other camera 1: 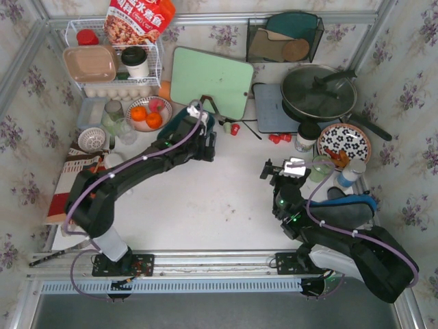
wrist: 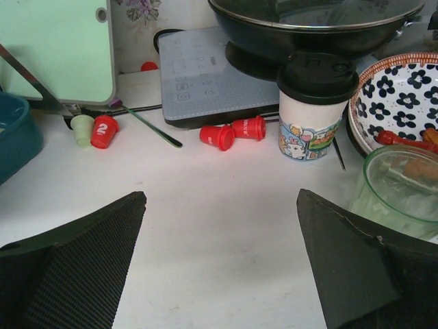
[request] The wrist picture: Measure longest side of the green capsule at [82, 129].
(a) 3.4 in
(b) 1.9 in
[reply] b
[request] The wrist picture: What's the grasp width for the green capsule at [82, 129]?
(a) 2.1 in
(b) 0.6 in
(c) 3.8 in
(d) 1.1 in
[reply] d
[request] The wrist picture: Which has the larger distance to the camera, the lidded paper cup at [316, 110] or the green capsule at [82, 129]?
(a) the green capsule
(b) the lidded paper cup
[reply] a
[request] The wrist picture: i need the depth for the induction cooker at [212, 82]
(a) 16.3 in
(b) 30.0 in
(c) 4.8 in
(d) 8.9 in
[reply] a
